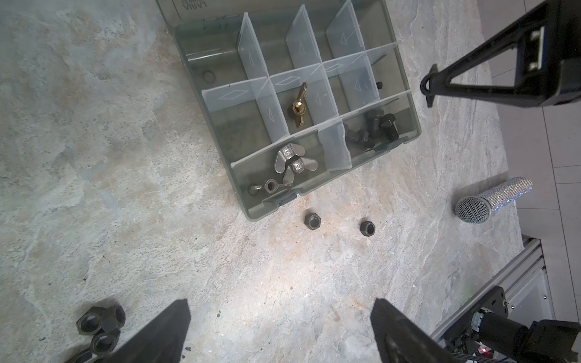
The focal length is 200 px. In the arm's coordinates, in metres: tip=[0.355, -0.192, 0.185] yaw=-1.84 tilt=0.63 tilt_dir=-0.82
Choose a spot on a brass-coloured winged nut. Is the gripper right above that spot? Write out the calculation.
Brass-coloured winged nut: at (299, 106)
Going straight down, the gripper lands at: (229, 244)
Gap right in the image ≈ 0.092 m
Gap up in the image ≈ 0.176 m
Image right, in the arm's axes = (cos(yaw), sin(yaw)) = (cos(-1.84), sin(-1.84)) = (-0.266, -0.964)
Image up, in the arm's axes = (-sin(yaw), cos(yaw)) = (0.964, -0.266)
Move = gap right × image right + gap up × image up = 0.092 × (-0.266, -0.964) + 0.176 × (0.964, -0.266) = (0.145, -0.136) m
Goal = tip + move = (0.355, -0.192) + (0.145, -0.136) = (0.500, -0.328) m
Distance to move = √(0.145² + (-0.136)²) = 0.199 m
Lined up (within 0.02 m)? 0.199 ≥ 0.02, so no
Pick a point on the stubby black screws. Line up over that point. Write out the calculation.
Stubby black screws: at (374, 130)
Going straight down, the gripper lands at: (229, 244)
Gap right in the image ≈ 0.221 m
Gap up in the image ≈ 0.157 m
Image right, in the arm's axes = (cos(yaw), sin(yaw)) = (cos(-1.84), sin(-1.84)) = (-0.266, -0.964)
Image up, in the arm's axes = (-sin(yaw), cos(yaw)) = (0.964, -0.266)
Move = gap right × image right + gap up × image up = 0.221 × (-0.266, -0.964) + 0.157 × (0.964, -0.266) = (0.093, -0.255) m
Goal = tip + move = (0.355, -0.192) + (0.093, -0.255) = (0.448, -0.447) m
Distance to move = √(0.093² + (-0.255)²) = 0.271 m
Lined up before moving (within 0.02 m)? 0.271 ≥ 0.02, so no
